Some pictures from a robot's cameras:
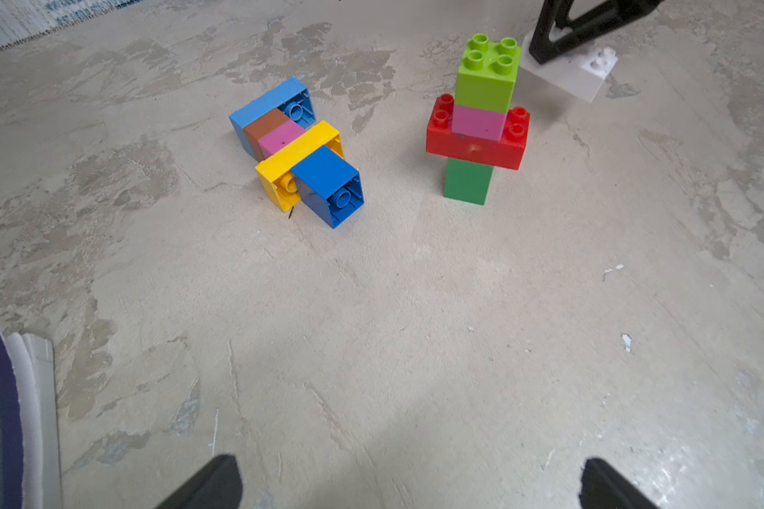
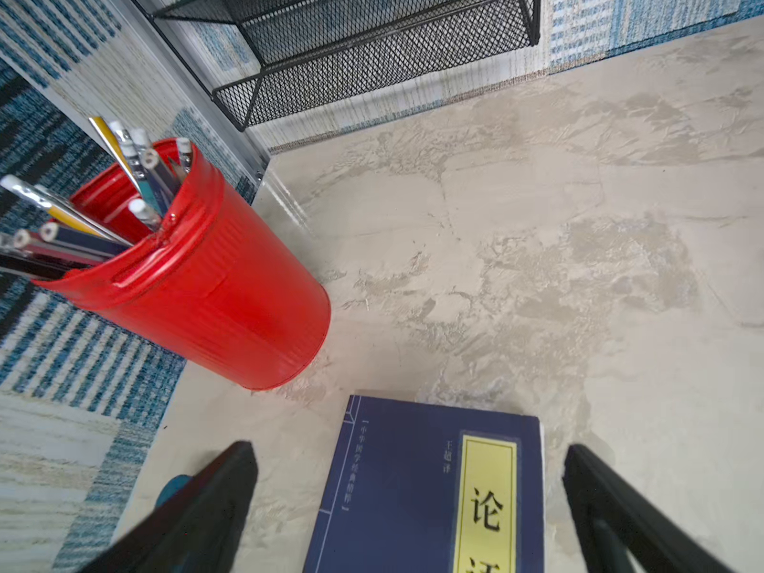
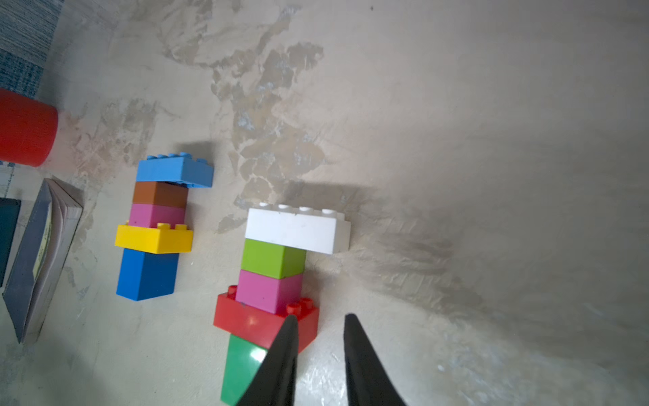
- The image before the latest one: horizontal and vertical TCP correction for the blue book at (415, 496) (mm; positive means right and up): (1, -93)
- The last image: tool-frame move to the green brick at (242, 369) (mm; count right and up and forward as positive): (-51, -67, 22)
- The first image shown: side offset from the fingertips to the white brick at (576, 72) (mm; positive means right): 121
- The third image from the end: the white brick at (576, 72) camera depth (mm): 264
